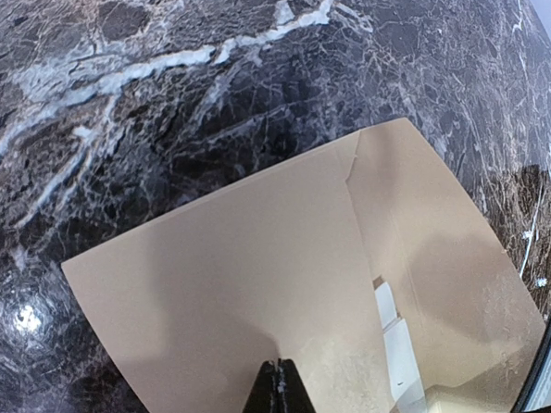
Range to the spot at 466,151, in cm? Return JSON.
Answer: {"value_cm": 15.1}
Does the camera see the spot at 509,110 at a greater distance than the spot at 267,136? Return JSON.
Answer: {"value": true}
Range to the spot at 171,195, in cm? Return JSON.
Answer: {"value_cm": 8.7}
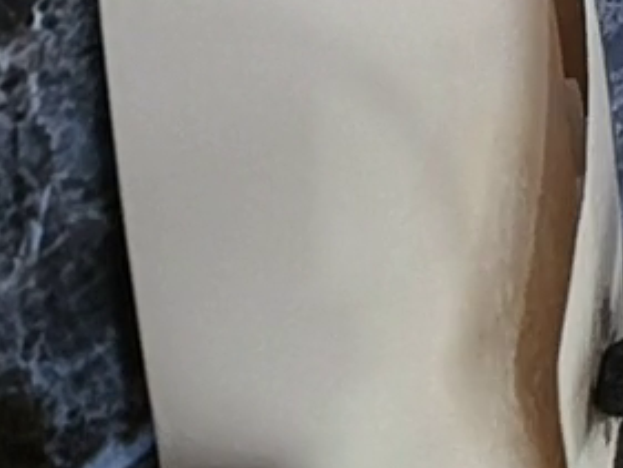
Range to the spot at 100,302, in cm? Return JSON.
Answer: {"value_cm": 9.5}
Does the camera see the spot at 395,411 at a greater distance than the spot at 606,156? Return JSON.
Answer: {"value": false}
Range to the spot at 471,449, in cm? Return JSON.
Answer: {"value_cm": 12.9}
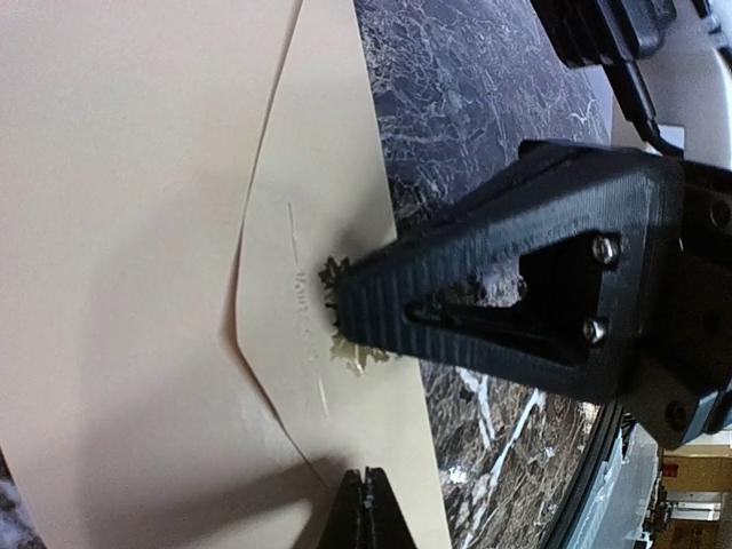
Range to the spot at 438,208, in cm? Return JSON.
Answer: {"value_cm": 13.6}
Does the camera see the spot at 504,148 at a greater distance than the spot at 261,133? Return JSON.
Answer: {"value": true}
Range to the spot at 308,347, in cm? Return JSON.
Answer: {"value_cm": 9.2}
